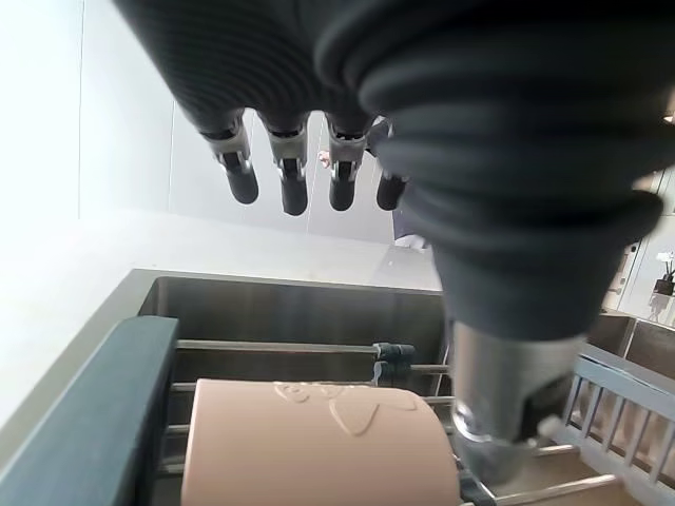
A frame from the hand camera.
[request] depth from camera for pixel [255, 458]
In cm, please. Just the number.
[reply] 12.3
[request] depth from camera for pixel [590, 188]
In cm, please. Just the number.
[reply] 4.8
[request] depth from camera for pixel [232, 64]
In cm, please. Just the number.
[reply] 7.0
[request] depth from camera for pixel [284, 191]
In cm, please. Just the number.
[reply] 17.8
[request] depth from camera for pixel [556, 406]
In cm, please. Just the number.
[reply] 7.0
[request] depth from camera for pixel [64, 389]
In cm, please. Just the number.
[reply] 12.4
